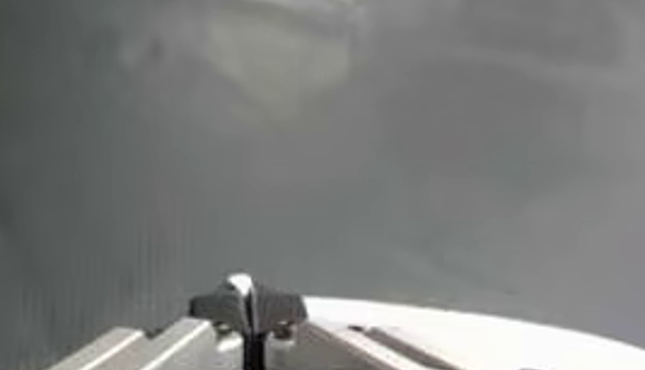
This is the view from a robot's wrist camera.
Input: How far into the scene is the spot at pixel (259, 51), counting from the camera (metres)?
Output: Roughly 0.343 metres.
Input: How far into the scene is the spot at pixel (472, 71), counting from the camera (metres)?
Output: Roughly 0.387 metres.
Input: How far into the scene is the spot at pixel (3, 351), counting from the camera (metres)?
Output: Roughly 0.212 metres.
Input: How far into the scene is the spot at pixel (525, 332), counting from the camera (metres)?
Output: Roughly 0.268 metres.
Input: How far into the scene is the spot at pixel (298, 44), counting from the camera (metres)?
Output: Roughly 0.355 metres.
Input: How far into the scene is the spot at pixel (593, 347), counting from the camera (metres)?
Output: Roughly 0.272 metres.
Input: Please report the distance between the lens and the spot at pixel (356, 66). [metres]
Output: Roughly 0.358 metres.
